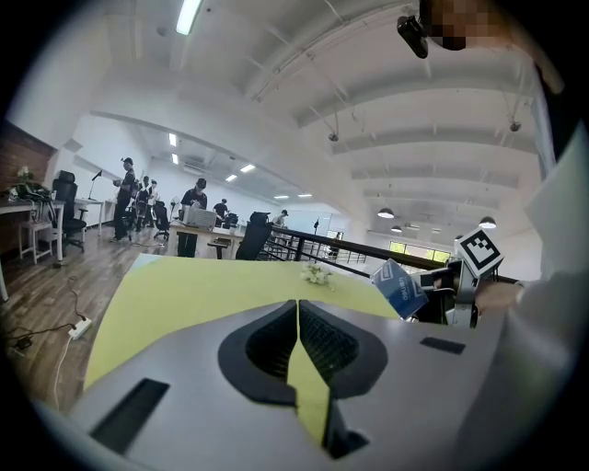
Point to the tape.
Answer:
(399, 288)

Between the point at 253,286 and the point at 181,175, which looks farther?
the point at 181,175

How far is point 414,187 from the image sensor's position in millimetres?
3958

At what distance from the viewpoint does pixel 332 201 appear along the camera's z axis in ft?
14.147

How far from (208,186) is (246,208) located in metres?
1.879

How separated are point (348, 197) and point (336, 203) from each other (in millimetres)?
905

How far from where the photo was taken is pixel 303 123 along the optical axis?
9.129 feet

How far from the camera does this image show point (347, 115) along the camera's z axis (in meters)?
2.387

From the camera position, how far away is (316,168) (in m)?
3.609

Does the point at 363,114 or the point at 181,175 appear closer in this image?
the point at 363,114

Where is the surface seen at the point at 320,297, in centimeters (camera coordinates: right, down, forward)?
(10.6, 25.9, 52.7)

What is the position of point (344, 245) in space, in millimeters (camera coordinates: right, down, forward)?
(434, 99, 1159)

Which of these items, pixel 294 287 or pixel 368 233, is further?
pixel 368 233

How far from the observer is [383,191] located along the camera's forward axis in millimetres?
5087

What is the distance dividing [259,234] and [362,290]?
1116 millimetres

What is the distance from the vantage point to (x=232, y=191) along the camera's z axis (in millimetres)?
5699

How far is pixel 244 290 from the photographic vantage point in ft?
1.480

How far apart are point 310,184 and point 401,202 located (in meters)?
4.629
